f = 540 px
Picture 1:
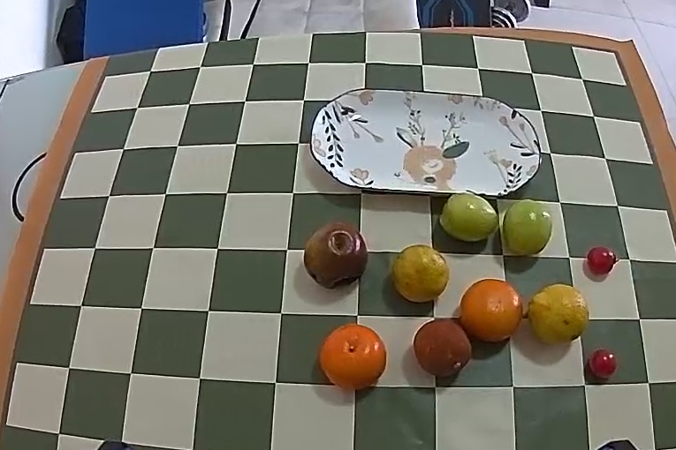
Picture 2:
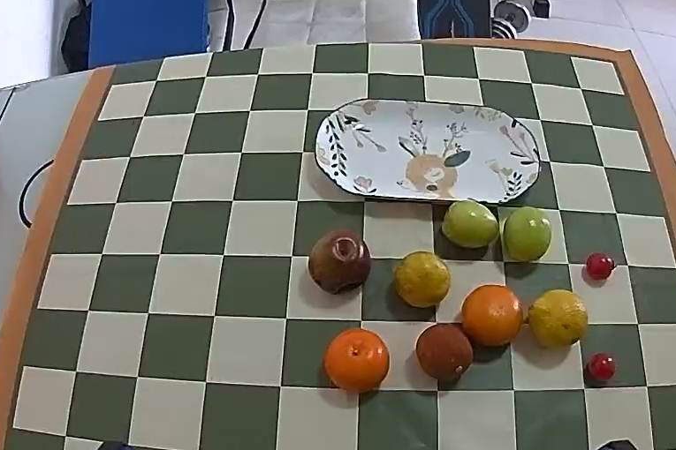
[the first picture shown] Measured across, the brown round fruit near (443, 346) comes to 2.1 inches.
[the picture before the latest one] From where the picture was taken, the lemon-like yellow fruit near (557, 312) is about 19.9 inches away.
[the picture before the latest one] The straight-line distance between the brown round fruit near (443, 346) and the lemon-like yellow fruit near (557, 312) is 4.7 inches.
